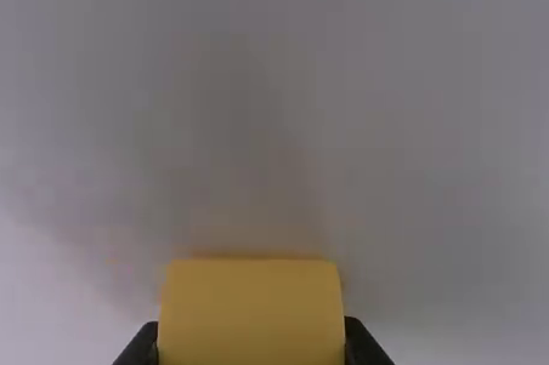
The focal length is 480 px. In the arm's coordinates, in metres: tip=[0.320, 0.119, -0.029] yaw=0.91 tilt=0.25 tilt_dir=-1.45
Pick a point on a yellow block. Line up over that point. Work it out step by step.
Yellow block: pixel (249, 342)
Spot straight below the gripper: (254, 347)
Gap right in the picture ≈ 0.001 m
Gap up in the picture ≈ 0.012 m
Picture right, in the arm's axes = (cos(yaw), sin(yaw)) = (cos(0.91), sin(0.91)) = (0.614, 0.790)
Picture up, in the arm's axes = (-sin(yaw), cos(yaw)) = (-0.790, 0.614)
Move = gap right · picture right + gap up · picture up = 0.001 · (0.614, 0.790) + 0.012 · (-0.790, 0.614) = (-0.009, 0.008) m
Target = tip + move = (0.320, 0.119) + (-0.009, 0.008) = (0.311, 0.127) m
Distance to move = √((-0.009)² + 0.008²) = 0.012 m
Lined up already (within 0.02 m)? 0.012 < 0.02, so yes
